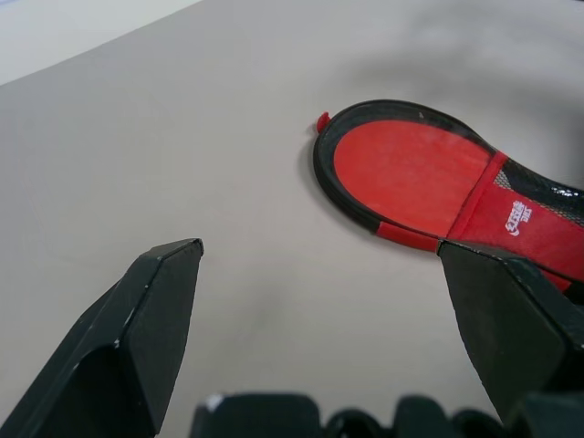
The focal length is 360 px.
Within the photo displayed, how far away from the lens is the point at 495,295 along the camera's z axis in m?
0.074

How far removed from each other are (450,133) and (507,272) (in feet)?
0.959

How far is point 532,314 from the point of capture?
0.063m

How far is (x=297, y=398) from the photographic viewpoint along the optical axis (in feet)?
0.182

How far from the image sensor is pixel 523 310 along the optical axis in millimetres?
66

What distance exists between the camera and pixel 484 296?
79mm

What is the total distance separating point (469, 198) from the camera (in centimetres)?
28.4

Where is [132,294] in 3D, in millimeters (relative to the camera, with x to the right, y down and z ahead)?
(-29, 13, 65)

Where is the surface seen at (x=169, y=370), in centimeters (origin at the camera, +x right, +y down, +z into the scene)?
(-2.5, 3.0, 7.3)

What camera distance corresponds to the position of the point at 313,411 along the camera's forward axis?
5.4 centimetres

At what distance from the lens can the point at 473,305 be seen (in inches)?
3.28

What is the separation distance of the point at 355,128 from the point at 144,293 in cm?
28.8

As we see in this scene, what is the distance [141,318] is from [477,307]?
2.79 inches

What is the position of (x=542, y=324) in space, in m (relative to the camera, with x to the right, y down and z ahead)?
(0.043, 0.018, 0.061)

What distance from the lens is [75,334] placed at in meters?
0.059

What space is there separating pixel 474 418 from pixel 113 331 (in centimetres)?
5.9
